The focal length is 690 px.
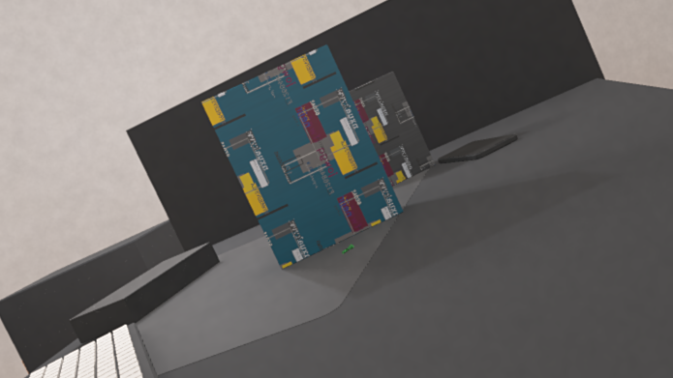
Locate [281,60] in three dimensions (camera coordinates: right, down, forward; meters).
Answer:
(-0.104, -0.244, 1.306)

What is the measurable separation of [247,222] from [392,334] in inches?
38.69

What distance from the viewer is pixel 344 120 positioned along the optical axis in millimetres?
781

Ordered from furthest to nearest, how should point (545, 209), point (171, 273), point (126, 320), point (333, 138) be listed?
point (171, 273) → point (126, 320) → point (333, 138) → point (545, 209)

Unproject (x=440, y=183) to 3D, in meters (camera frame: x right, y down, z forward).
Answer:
(0.131, -0.007, 0.880)

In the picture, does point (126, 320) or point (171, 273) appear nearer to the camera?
point (126, 320)

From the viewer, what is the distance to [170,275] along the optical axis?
0.976m

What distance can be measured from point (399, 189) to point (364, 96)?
15.5 centimetres

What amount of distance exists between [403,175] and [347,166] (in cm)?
28.0

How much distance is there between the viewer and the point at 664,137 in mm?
588

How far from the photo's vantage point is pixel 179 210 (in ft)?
4.585

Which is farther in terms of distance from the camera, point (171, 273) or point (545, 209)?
point (171, 273)

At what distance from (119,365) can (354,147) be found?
0.346m

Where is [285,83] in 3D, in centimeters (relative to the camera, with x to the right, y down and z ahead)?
(-5.7, -11.8, 77.3)

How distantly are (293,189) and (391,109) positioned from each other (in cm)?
31.9

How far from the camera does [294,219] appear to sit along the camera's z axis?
0.784 m

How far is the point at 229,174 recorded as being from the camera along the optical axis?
53.75 inches

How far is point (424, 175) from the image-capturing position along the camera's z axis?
100.7 centimetres

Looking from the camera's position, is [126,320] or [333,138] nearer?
[333,138]

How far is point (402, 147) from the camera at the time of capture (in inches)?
41.32

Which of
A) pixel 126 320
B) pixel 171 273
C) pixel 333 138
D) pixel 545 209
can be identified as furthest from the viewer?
pixel 171 273

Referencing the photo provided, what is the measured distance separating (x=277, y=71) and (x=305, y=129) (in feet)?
0.236

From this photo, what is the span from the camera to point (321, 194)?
0.785 m
